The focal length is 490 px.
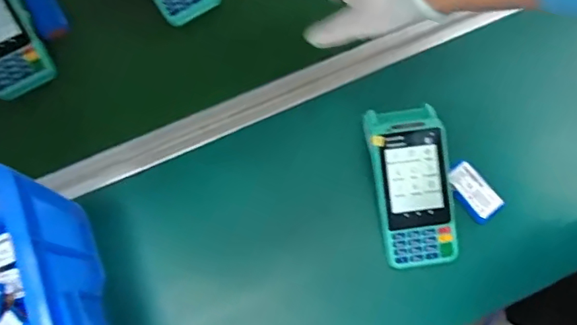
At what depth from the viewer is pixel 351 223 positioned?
1.798 ft

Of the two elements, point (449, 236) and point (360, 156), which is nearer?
point (449, 236)

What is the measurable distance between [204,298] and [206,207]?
98 mm

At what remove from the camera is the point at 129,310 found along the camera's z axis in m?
0.522

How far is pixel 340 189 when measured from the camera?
0.559 metres

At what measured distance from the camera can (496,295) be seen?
513 mm

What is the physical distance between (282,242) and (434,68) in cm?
26.3

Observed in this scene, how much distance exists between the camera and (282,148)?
56.7cm

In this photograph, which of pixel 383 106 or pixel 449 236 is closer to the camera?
pixel 449 236

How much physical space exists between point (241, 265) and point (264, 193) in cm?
8.3

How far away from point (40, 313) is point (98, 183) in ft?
0.656

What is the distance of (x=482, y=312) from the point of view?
511mm

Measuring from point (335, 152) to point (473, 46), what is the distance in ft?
0.651

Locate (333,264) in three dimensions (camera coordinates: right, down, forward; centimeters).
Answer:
(4.9, 11.1, 53.2)

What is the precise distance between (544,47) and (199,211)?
0.432 metres

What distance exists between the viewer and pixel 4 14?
597mm

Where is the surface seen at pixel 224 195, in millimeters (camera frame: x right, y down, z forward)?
(-72, 37, 553)

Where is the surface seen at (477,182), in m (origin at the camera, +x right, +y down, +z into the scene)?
(0.206, 0.022, 0.519)

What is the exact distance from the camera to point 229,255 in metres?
0.533

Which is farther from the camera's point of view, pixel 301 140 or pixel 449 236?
pixel 301 140

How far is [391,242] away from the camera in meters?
0.501
